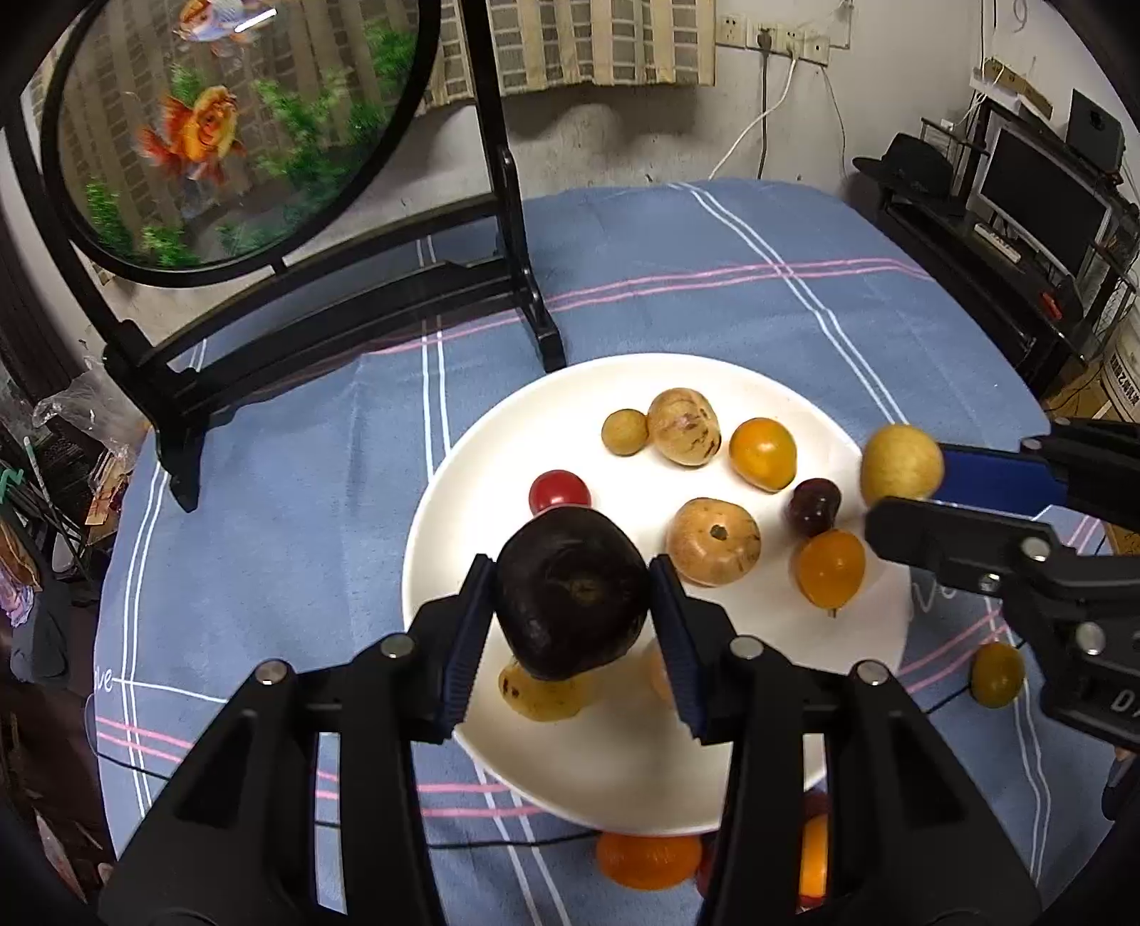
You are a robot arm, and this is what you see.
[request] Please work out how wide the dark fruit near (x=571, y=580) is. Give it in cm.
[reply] Approximately 4.2 cm
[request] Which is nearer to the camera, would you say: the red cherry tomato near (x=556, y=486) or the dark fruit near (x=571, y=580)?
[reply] The dark fruit
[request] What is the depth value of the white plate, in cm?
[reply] Approximately 15.6 cm
